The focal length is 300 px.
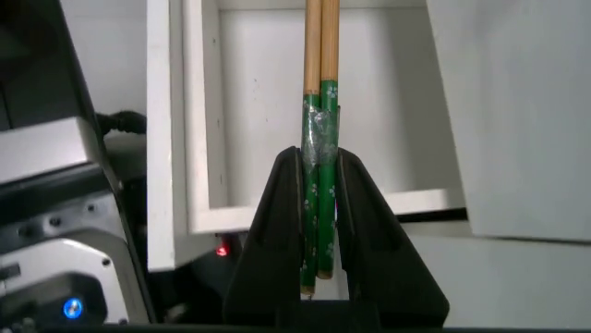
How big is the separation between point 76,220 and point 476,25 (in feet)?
1.261

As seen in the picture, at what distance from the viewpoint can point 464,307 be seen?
0.205 m

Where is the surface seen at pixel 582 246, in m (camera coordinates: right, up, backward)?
(0.124, -0.036, -0.128)

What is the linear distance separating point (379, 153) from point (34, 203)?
0.399 metres

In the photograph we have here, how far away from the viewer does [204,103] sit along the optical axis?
0.262 m

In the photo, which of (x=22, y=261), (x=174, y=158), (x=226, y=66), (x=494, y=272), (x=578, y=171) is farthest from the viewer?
(x=226, y=66)

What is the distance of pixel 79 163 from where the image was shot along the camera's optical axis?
0.292 metres

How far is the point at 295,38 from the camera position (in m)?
0.436

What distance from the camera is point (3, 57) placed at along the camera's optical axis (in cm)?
30.8

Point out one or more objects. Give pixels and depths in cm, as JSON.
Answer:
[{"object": "open white drawer", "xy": [175, 139], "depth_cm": 22.9}]

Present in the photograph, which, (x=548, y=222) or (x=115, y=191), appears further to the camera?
(x=115, y=191)

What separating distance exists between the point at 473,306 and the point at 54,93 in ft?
1.374

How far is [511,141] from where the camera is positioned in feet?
0.519

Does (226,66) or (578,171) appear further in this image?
(226,66)

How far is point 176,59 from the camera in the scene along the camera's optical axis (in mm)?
248

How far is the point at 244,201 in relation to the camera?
383 millimetres

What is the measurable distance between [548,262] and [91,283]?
0.353 m

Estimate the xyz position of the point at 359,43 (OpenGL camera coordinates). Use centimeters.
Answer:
(9.7, 17.9, -44.5)
